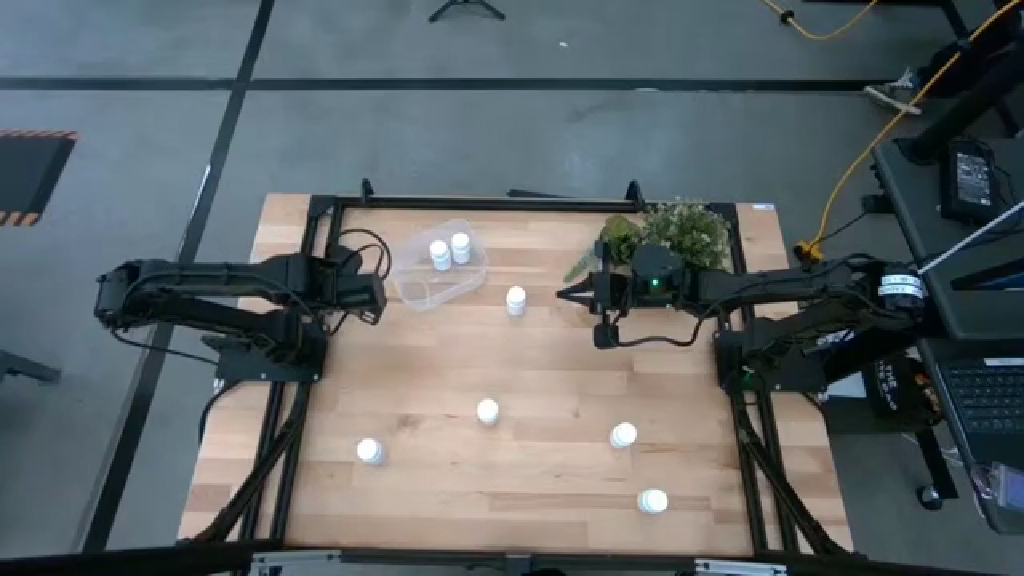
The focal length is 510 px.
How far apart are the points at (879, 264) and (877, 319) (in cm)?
7.9
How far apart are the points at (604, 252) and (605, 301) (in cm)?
10.7
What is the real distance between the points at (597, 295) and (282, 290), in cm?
47.5
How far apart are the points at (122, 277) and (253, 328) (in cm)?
20.7
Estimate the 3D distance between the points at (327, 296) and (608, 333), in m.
0.46
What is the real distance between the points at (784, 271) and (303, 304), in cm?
71.1
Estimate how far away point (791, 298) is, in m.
0.74
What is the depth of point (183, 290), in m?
0.70
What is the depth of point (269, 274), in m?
0.73
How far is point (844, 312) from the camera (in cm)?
75.8
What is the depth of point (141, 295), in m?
0.69
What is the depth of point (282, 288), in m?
0.72
